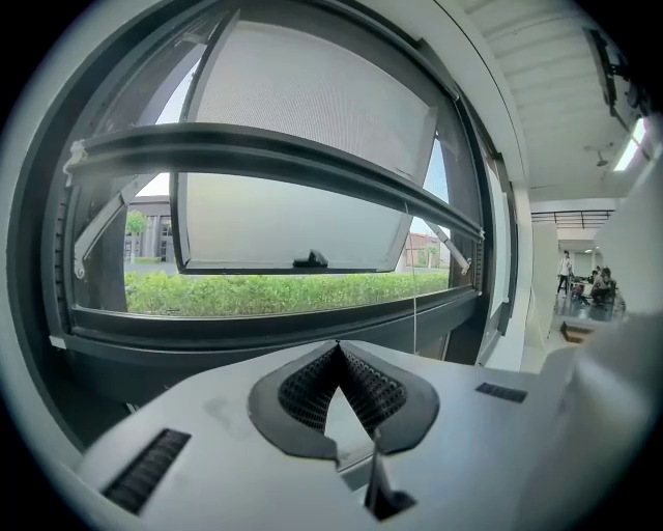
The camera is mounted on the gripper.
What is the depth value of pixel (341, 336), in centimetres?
15.3 centimetres
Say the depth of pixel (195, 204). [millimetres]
307 millimetres
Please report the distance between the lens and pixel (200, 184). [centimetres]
29.4 centimetres
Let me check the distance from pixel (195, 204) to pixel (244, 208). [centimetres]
13.4 centimetres
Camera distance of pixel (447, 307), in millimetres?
273 millimetres
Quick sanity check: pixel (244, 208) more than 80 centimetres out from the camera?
no
